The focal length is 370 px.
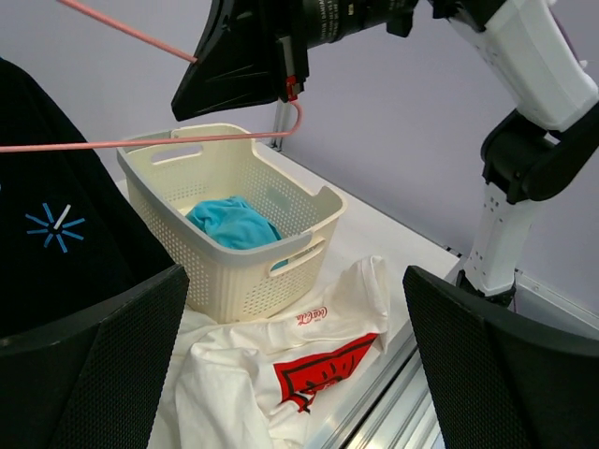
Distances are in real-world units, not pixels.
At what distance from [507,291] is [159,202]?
549 millimetres

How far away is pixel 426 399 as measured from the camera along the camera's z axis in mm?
568

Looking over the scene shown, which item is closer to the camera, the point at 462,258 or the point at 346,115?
the point at 462,258

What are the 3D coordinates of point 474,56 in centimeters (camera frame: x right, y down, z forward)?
(37.5, -37.1, 78.2)

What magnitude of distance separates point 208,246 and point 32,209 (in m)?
0.197

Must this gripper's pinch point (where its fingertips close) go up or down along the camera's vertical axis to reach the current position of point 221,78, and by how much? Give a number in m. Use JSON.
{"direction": "up", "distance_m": 0.130}

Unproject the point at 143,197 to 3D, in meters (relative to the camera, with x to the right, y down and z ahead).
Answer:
(-0.252, -0.048, 0.582)

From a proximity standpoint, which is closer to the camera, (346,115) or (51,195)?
(51,195)

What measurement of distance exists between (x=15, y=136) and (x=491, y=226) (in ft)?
1.790

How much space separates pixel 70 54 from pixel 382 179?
2.553ft

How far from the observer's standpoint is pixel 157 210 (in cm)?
54.0

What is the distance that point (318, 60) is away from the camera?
1.035 m

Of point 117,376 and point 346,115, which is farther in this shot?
point 346,115

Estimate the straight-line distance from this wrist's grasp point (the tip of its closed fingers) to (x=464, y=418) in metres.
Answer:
0.076

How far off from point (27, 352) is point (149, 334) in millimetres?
50

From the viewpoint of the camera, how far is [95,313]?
9.3 centimetres

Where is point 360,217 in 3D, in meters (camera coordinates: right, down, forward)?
(0.155, -0.027, 0.949)

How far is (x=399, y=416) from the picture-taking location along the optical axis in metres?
0.537

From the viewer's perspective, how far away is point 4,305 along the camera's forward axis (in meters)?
0.333

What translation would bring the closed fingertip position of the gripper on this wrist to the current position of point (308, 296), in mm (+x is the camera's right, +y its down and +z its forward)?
(16, 111, 541)

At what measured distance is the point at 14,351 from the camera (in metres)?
0.065

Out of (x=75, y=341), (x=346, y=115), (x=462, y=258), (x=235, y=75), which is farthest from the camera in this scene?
(x=346, y=115)

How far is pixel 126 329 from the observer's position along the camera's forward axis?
98 millimetres

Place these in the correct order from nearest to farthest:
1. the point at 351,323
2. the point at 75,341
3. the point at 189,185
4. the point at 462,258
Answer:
the point at 75,341 < the point at 351,323 < the point at 189,185 < the point at 462,258

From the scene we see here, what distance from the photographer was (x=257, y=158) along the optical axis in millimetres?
762

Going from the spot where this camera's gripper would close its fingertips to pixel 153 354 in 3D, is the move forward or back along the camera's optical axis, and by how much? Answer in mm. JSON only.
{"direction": "back", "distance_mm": 34}

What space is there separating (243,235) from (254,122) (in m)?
0.588
